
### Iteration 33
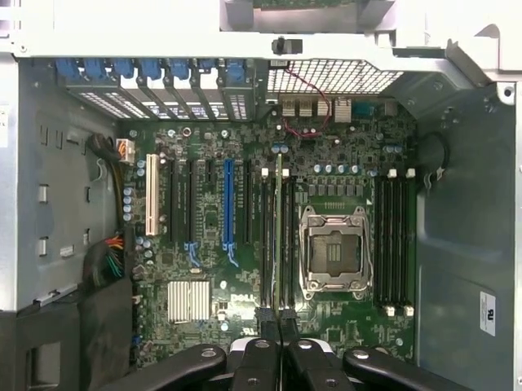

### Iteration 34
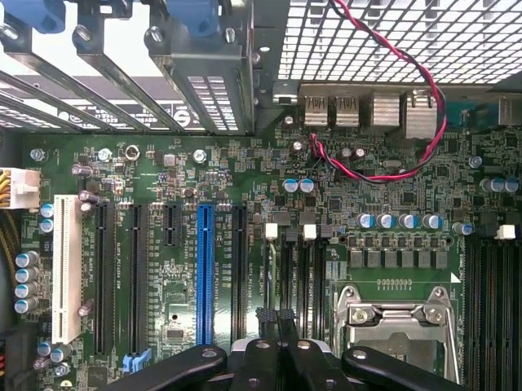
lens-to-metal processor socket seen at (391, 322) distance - 191 millimetres
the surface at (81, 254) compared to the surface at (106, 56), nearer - The surface at (106, 56)
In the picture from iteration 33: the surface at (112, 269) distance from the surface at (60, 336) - 100 millimetres
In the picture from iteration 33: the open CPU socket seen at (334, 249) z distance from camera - 351 millimetres
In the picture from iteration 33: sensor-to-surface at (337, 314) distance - 354 millimetres
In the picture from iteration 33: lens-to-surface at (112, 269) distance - 321 millimetres
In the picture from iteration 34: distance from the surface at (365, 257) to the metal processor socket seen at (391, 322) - 41 millimetres
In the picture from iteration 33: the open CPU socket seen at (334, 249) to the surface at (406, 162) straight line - 125 millimetres
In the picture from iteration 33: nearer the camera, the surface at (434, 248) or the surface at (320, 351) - The surface at (320, 351)
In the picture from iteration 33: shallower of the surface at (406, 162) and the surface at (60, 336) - The surface at (60, 336)
